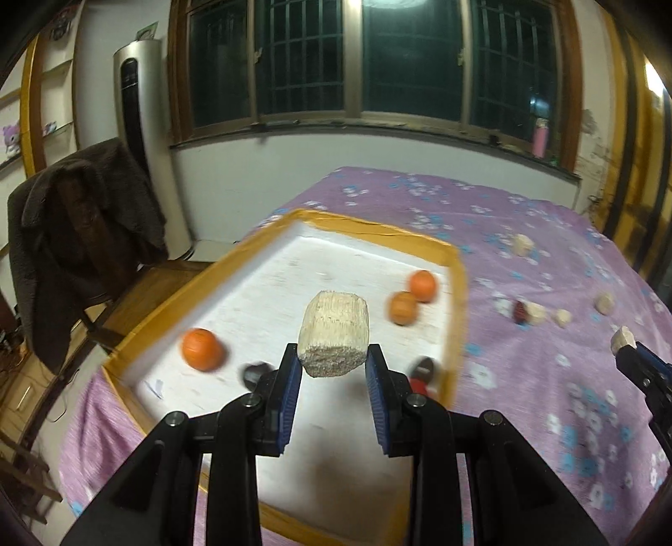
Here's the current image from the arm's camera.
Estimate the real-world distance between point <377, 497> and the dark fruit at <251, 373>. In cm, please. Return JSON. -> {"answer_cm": 12.0}
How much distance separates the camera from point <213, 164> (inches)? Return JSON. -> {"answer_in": 58.1}
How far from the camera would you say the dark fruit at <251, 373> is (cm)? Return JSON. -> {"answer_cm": 16.8}
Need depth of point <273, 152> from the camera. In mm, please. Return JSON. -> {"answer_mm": 1341}
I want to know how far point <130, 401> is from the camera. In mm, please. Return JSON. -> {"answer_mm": 129}
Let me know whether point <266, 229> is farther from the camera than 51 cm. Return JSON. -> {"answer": false}
